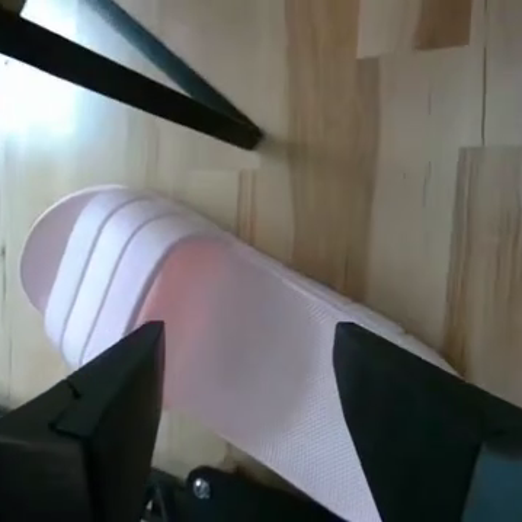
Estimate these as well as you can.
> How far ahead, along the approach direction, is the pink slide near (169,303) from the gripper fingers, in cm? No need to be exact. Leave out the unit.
9
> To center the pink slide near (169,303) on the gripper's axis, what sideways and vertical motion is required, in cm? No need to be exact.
left 3, down 3
